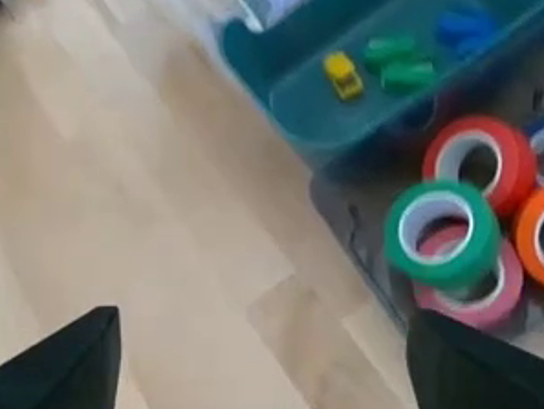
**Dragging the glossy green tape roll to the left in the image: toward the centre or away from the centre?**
toward the centre

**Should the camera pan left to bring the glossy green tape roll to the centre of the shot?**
no

